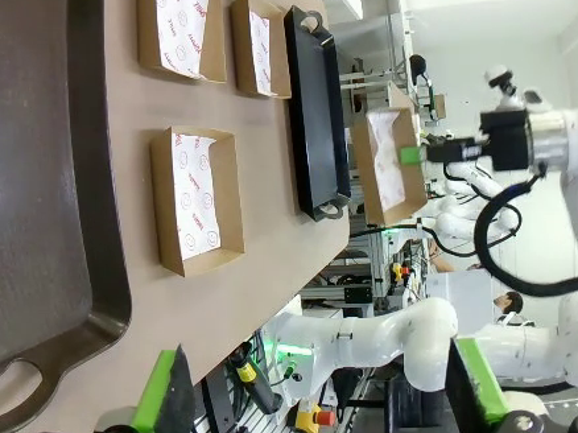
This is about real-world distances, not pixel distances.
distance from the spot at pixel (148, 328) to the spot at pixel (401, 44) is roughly 364.8cm
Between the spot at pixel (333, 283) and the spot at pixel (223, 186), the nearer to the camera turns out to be the spot at pixel (223, 186).
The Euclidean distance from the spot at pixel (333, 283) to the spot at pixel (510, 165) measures 215.6cm.
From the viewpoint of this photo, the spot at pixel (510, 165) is 58.2cm away.
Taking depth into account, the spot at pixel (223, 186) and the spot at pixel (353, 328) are 57.9cm apart.
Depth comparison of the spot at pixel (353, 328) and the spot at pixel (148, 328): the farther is the spot at pixel (353, 328).
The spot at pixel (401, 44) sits 359.6cm from the camera.
